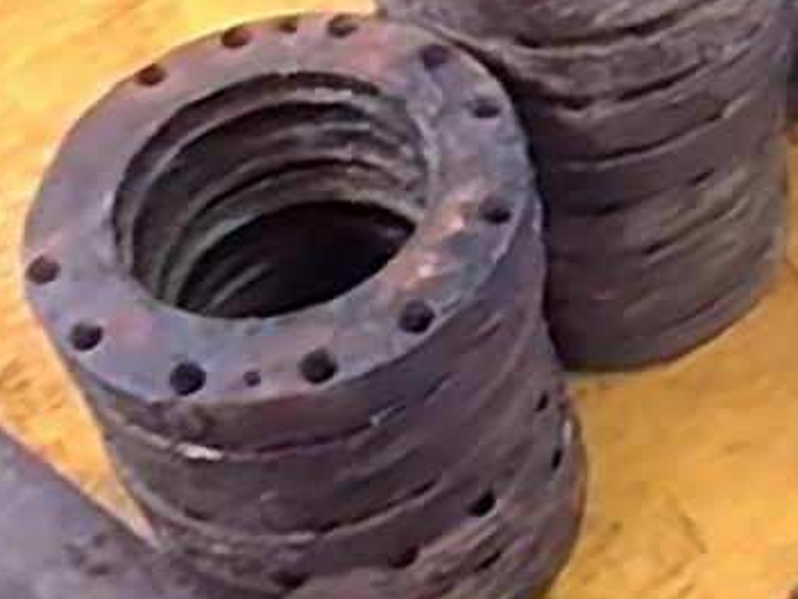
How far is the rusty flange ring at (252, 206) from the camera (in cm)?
64.4
